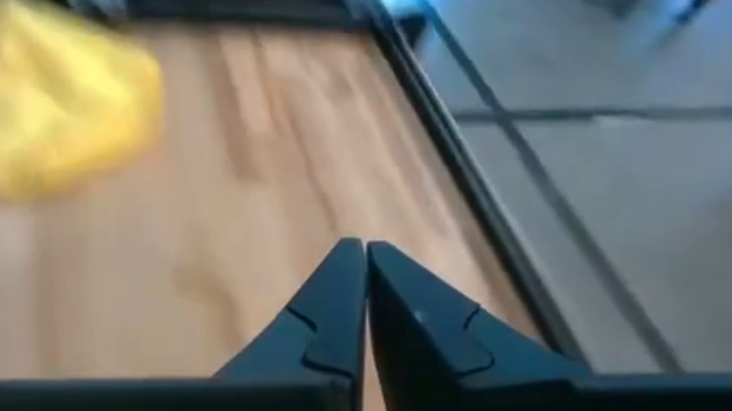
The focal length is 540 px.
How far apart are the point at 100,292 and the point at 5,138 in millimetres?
146

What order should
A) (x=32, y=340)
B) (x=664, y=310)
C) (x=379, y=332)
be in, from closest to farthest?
(x=379, y=332) < (x=32, y=340) < (x=664, y=310)

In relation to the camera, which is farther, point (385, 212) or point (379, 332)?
point (385, 212)

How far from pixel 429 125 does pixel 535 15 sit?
8.198 feet

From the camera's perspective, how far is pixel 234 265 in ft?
1.280

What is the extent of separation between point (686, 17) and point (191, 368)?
3.811 meters

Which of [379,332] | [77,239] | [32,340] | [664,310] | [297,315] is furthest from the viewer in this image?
[664,310]

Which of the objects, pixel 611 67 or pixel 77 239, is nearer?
pixel 77 239

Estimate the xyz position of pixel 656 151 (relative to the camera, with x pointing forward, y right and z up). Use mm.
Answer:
(2314, 1202, 228)

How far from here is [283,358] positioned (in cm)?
6.1

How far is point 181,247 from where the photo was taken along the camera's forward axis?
15.10 inches

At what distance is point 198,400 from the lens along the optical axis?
0.110 ft

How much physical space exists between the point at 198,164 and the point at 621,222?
183.4 centimetres

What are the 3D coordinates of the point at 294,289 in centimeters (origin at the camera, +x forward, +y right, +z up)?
(39.5, -5.3, -6.1)

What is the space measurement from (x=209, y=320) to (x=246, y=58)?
286 mm

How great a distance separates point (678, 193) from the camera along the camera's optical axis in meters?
2.173

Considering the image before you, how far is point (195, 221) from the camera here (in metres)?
0.400

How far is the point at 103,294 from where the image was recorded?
34.5 cm

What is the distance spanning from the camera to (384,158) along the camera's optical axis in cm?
51.0

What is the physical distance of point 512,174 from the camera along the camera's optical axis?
1.913m

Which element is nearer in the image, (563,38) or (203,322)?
(203,322)

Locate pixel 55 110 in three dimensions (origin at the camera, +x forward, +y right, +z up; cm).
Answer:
(40.6, -24.7, 7.5)

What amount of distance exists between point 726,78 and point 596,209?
1651 mm
